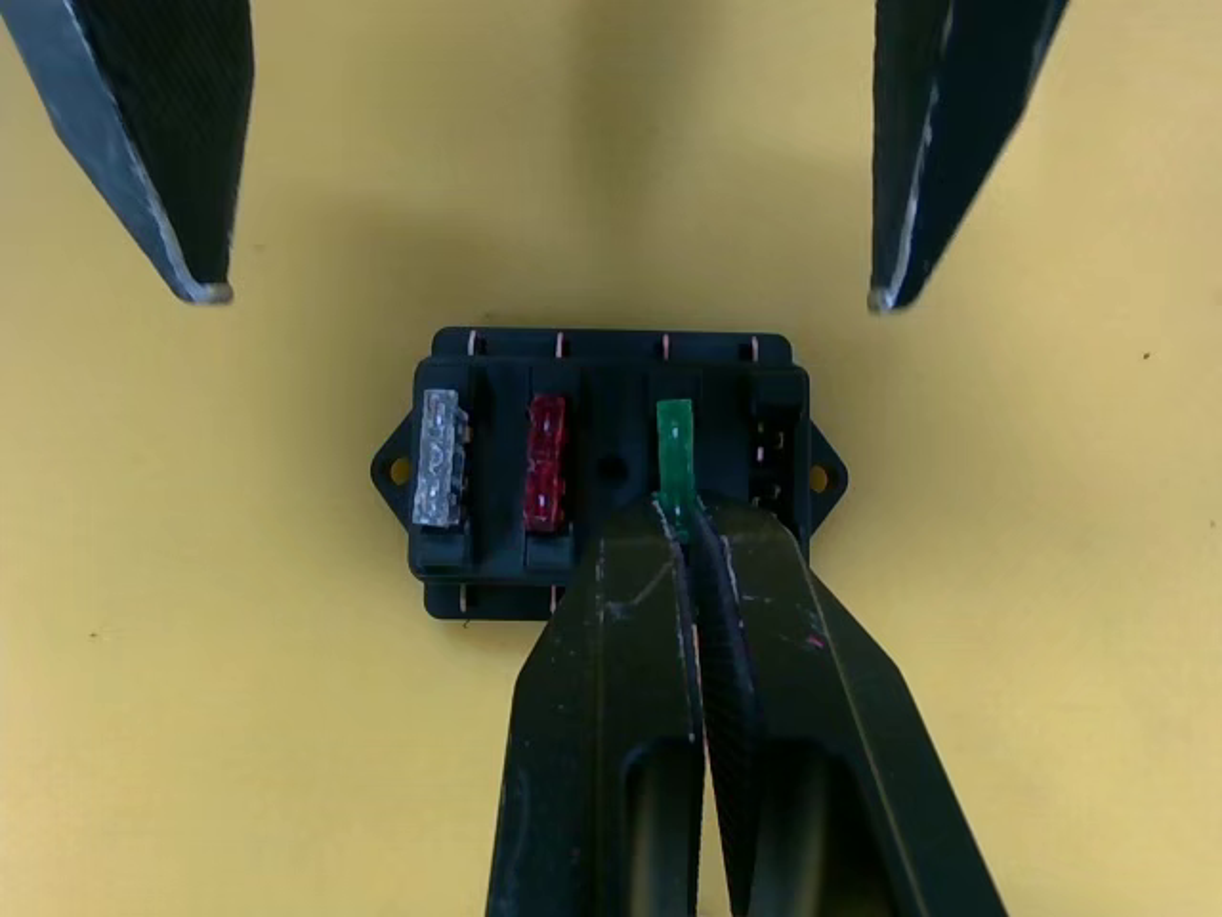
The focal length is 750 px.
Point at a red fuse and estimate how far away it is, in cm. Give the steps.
Pixel: (545, 465)
Opposite edges: (543, 534), (549, 395)
Span in pixels = sqrt((549 - 543)^2 + (534 - 395)^2) = 139 px
Actual span ≈ 2.2 cm
Distance = focal length * actual span / span in pixels = 750 * 2.2 / 139 = 11.9 cm
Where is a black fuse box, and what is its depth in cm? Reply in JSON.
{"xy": [581, 501], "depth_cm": 12.0}
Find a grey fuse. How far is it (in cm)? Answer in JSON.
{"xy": [440, 461], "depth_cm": 11.5}
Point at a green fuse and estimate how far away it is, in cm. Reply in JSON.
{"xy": [676, 444], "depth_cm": 11.0}
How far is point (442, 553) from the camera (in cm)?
11.7
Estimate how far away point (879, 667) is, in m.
0.064
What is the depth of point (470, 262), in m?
0.141
